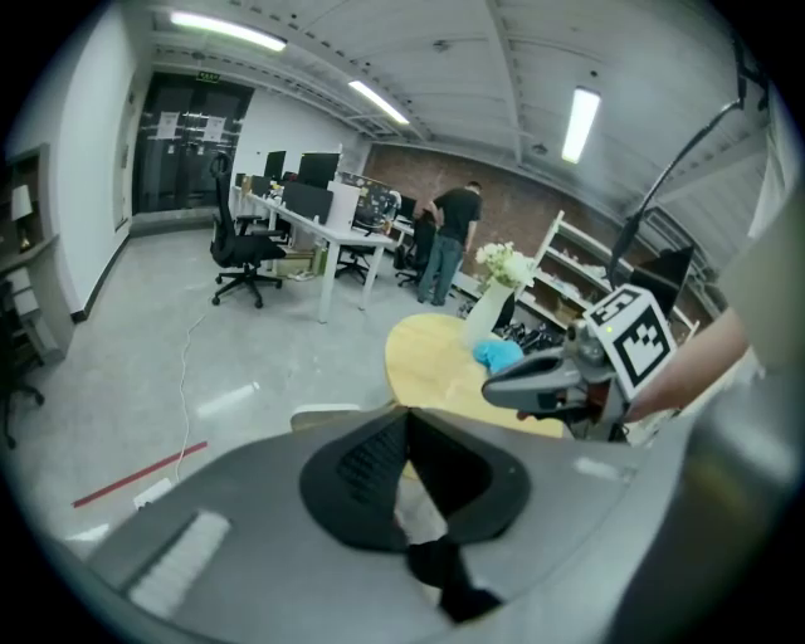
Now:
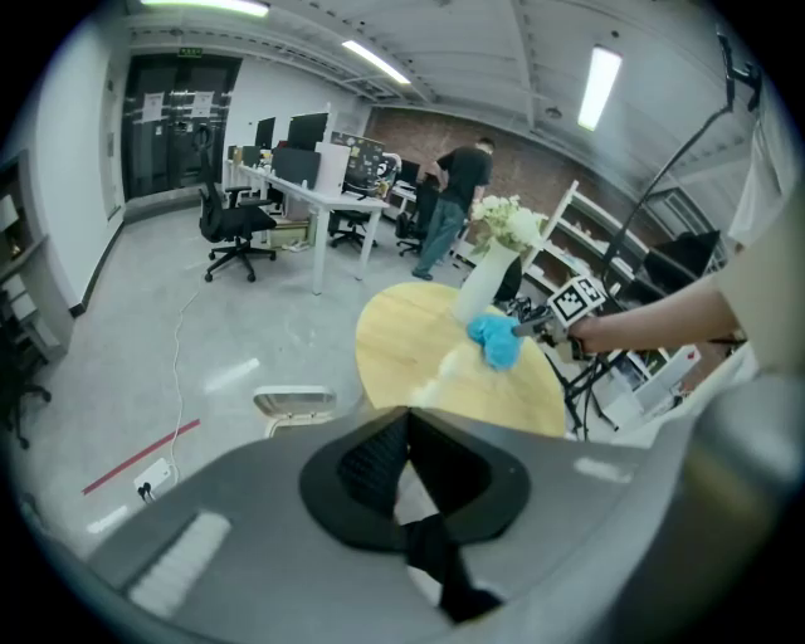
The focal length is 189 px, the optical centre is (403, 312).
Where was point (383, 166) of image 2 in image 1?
[385, 203]
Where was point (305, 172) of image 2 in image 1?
[317, 208]
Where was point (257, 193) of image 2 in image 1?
[264, 221]
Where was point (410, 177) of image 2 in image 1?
[407, 212]
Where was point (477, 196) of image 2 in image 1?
[471, 231]
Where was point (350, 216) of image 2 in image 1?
[353, 249]
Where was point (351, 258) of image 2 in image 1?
[353, 288]
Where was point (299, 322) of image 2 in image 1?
[307, 349]
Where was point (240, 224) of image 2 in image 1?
[252, 252]
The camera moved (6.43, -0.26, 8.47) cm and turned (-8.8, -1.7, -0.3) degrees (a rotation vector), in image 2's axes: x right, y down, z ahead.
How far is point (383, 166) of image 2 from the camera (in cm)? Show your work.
Same point in image 1: (385, 203)
Lens distortion: too large to triangulate
Depth ~ 191.5 cm
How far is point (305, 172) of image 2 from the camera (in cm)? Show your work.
Same point in image 1: (317, 208)
Lens distortion: too large to triangulate
Depth ~ 101.1 cm
